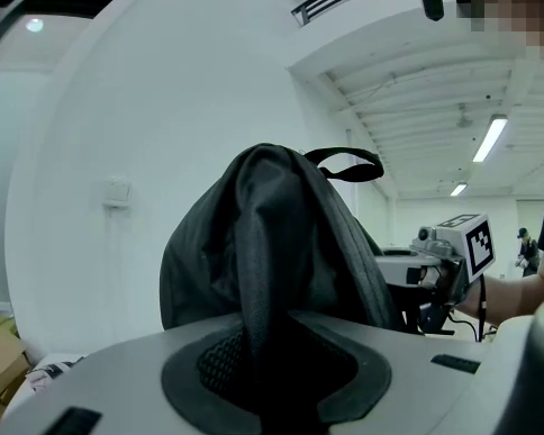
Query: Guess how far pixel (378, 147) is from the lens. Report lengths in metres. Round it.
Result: 2.65 m
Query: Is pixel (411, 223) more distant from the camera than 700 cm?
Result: no
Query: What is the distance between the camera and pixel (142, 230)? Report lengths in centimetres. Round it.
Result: 49 cm
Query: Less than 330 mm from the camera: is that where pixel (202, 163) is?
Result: no
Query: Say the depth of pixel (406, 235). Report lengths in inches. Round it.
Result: 165 in
